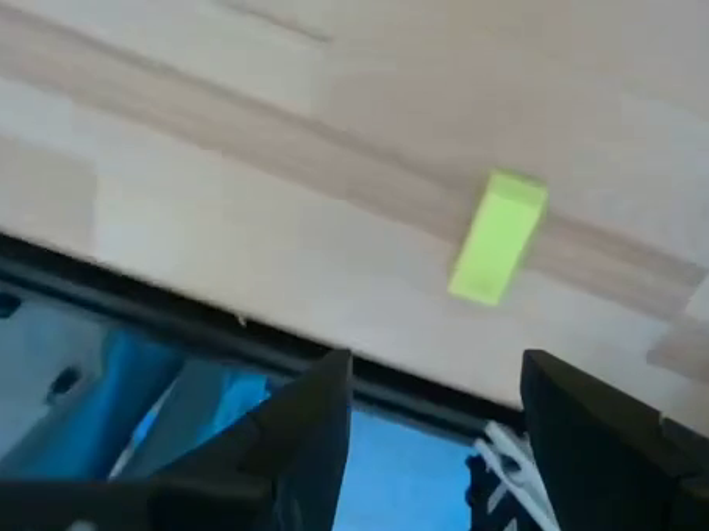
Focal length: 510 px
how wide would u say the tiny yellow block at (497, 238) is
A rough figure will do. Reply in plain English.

My estimate is 2 centimetres.

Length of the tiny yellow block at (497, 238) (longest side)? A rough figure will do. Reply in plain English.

I'd put the tiny yellow block at (497, 238) at 5 centimetres.

